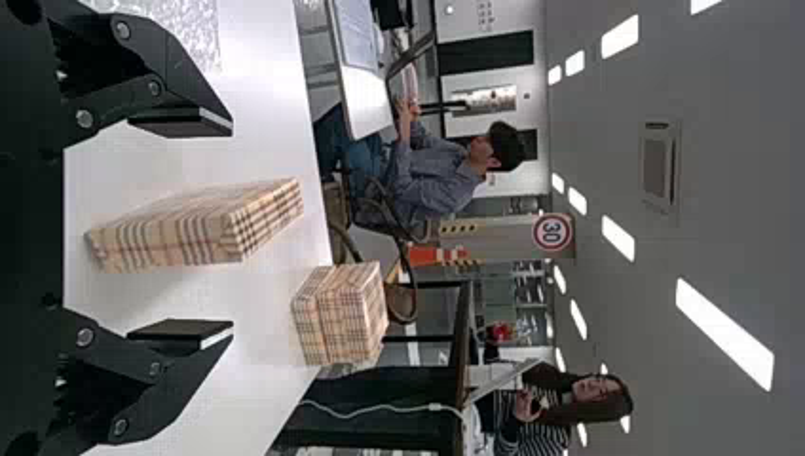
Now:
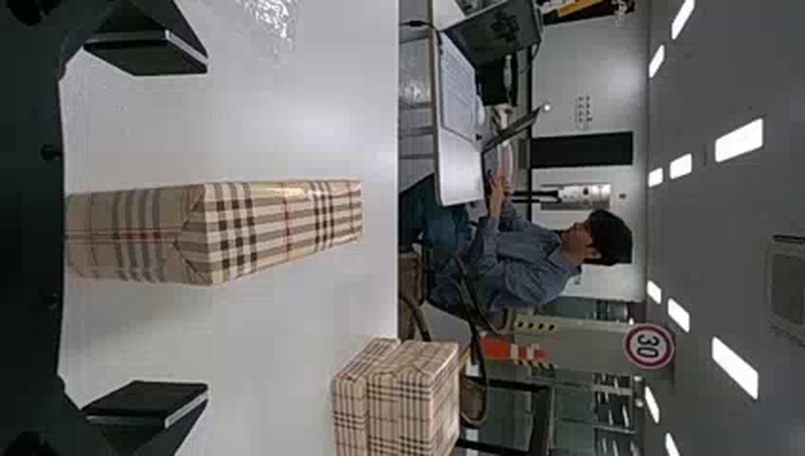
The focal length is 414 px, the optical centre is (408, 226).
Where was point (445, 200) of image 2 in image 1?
[356, 135]
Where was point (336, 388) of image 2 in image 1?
[295, 306]
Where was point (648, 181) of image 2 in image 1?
[548, 79]
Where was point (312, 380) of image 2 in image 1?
[277, 304]
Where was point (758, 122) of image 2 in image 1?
[635, 18]
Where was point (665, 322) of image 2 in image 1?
[567, 208]
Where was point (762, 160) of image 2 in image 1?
[638, 55]
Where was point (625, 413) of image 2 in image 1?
[540, 290]
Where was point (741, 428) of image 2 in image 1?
[622, 285]
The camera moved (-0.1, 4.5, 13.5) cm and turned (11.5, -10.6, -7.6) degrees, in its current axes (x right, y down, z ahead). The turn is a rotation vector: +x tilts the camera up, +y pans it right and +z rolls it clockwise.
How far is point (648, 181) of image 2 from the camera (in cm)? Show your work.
Same point in image 1: (548, 79)
Lens distortion: small
Corrected for the turn = (548, 79) rotated by (-11.5, 10.6, 7.6) degrees = (645, 184)
Parallax in x = 645 − 648 = -3 px, too small to triangulate
Depth ≈ 702.7 cm
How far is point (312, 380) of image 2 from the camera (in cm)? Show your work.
Same point in image 1: (277, 304)
Lens distortion: small
Corrected for the turn = (277, 304) rotated by (-11.5, 10.6, 7.6) degrees = (338, 375)
Parallax in x = 338 − 312 = 26 px
Pixels from centre = 338 − 408 = -70 px
Depth = (focal length × move right − pixels from centre × move ahead) ÷ parallax = (414 × (-0.1) − (-70) × 13.5) ÷ 26 = (-41.4 − (-945)) ÷ 26 = 903.6 ÷ 26 = 34.8 cm
